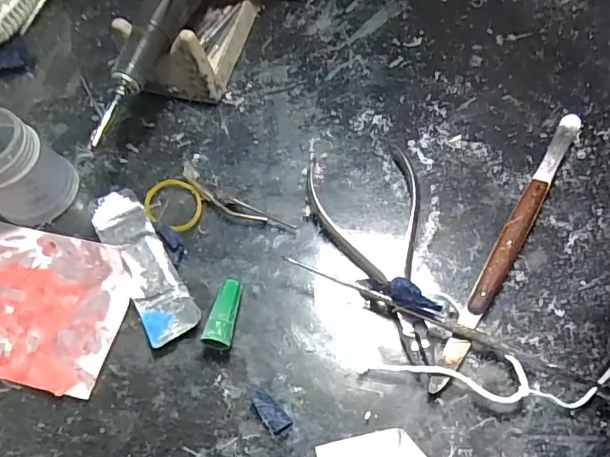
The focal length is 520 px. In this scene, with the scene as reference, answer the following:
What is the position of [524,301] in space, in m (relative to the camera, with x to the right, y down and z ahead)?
(0.108, 0.036, 0.247)

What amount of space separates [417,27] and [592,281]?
0.193 meters

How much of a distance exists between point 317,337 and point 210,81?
0.534 ft

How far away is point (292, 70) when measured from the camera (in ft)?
1.076

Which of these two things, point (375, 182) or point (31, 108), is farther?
point (31, 108)

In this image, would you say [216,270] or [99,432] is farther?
[216,270]

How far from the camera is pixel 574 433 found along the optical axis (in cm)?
22.0

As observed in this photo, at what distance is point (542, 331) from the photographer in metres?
0.240

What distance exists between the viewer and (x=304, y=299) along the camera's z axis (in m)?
0.260

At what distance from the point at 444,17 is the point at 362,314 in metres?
0.209

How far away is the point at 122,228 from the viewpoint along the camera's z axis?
0.906 ft

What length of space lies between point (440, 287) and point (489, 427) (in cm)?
6.8

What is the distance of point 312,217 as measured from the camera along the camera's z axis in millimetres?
278

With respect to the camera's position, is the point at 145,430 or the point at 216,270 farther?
the point at 216,270

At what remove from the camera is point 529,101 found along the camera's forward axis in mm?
302

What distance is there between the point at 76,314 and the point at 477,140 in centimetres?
23.3

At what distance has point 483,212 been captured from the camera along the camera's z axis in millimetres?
272

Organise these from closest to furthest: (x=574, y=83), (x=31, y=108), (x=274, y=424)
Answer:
(x=274, y=424) → (x=574, y=83) → (x=31, y=108)

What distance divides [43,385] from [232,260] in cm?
10.5

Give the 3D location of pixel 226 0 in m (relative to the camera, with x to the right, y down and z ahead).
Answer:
(-0.049, -0.146, 0.338)

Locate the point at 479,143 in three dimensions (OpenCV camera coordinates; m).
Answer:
(0.100, -0.048, 0.289)

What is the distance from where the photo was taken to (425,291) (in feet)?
0.835

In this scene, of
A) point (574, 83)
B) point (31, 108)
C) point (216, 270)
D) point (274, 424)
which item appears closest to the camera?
point (274, 424)
